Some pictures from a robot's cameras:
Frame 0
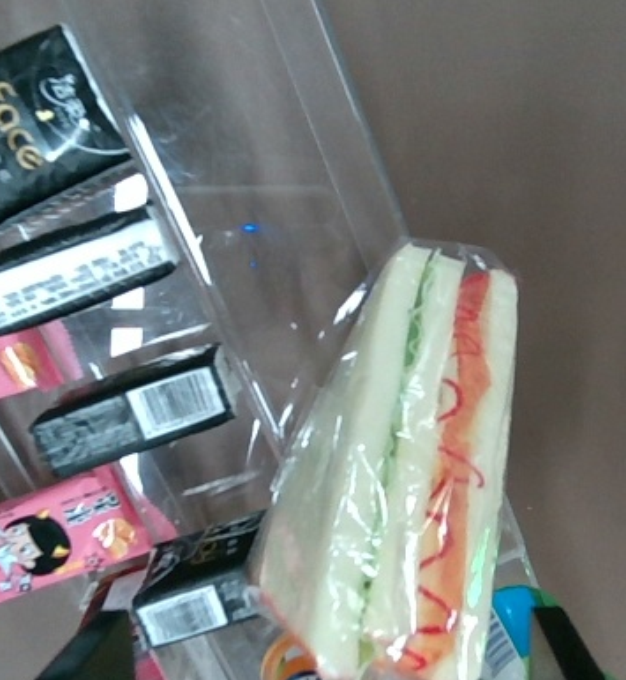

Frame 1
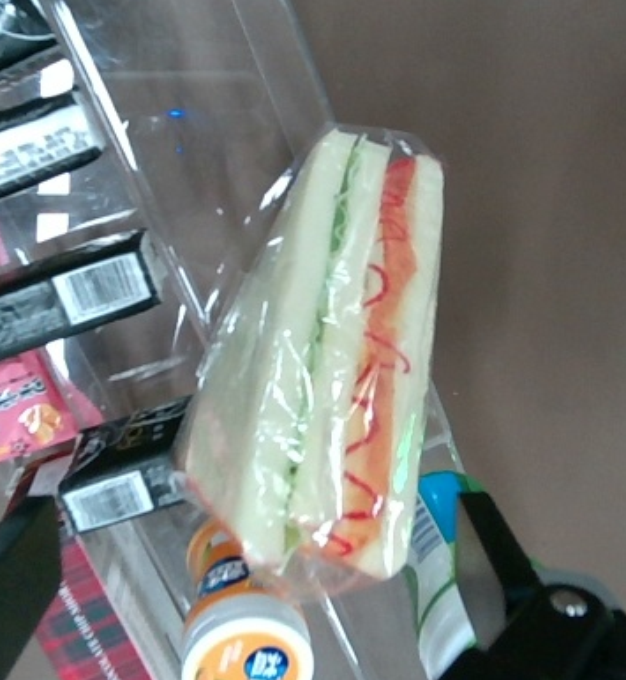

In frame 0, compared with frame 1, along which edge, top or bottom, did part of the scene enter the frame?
top
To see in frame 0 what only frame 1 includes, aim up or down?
down
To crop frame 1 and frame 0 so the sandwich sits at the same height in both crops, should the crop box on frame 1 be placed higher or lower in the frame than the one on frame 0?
higher
